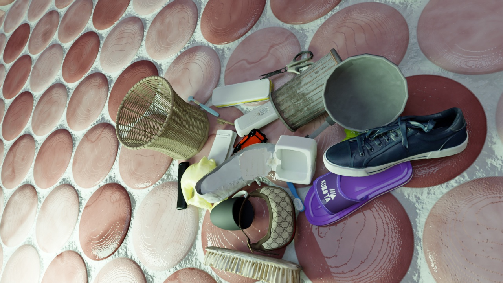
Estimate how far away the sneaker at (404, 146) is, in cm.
74.6
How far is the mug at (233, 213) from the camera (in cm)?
96.7
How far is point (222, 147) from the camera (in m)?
1.06
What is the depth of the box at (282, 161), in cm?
88.6
